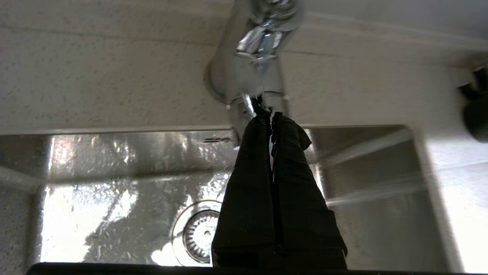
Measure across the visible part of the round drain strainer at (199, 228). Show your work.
Real span: about 7.4 cm
Edges: (194, 259), (203, 210)
Span in pixels = sqrt((203 - 194)^2 + (259 - 210)^2) = 50 px
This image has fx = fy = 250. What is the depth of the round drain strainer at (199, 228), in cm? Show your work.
Depth = focal length * real span / span in pixels = 250 * 7.4 / 50 = 37.0 cm
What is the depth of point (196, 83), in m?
0.225
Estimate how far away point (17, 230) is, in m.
0.283
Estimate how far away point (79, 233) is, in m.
0.340
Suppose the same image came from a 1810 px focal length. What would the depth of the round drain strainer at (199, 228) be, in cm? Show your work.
Depth = focal length * real span / span in pixels = 1810 * 7.4 / 50 = 267.9 cm
